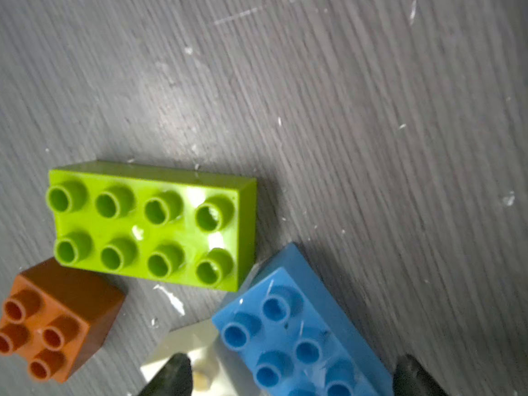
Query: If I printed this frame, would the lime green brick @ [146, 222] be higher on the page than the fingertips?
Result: Yes
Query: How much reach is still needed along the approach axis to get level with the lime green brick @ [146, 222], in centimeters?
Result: 1.4 cm
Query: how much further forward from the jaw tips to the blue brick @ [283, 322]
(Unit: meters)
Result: 0.005 m
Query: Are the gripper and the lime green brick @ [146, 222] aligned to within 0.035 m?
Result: No
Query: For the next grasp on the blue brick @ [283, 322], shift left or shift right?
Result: Left
